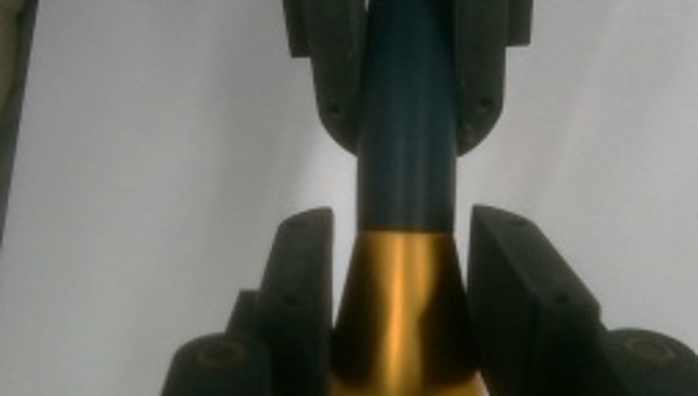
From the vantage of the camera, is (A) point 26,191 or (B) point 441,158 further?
(A) point 26,191

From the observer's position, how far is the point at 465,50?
0.281ft

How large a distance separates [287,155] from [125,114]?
0.055 m

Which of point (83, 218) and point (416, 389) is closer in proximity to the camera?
point (416, 389)

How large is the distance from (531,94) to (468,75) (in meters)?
0.121

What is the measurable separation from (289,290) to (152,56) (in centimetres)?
14.1

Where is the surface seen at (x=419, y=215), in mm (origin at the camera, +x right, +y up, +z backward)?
(10, -2, -81)

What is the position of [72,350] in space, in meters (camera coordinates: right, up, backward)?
(-0.102, -0.056, -0.216)

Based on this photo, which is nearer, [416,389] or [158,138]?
[416,389]

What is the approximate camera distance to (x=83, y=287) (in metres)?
0.211

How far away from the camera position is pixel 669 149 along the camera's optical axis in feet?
0.676

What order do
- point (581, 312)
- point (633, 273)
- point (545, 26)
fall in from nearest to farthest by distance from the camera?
point (581, 312)
point (545, 26)
point (633, 273)

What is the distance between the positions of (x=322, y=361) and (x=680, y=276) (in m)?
0.194

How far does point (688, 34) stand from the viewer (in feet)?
0.646

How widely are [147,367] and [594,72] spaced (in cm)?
18.9

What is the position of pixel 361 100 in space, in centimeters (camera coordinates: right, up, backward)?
(0.2, 1.6, -10.2)

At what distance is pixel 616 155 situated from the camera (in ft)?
0.675

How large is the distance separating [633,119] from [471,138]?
132 mm

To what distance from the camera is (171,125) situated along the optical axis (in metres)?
0.198

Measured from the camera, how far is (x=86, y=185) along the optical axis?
0.663 feet

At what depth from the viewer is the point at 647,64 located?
199 mm

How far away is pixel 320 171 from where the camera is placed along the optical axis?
20.4 centimetres

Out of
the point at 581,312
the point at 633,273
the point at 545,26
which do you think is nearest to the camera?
the point at 581,312
